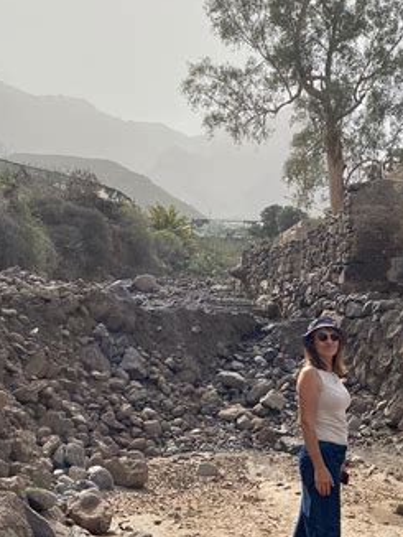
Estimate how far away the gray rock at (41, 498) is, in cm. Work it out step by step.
Edges: (25, 499), (57, 499)
Actual size ≈ 22.5 cm
Size in the image = 57 − 25 = 32 px
Focal length ≈ 780 px
Depth = focal length × actual size / size in the image = 780 × 22.5 / 32 = 548.4 cm
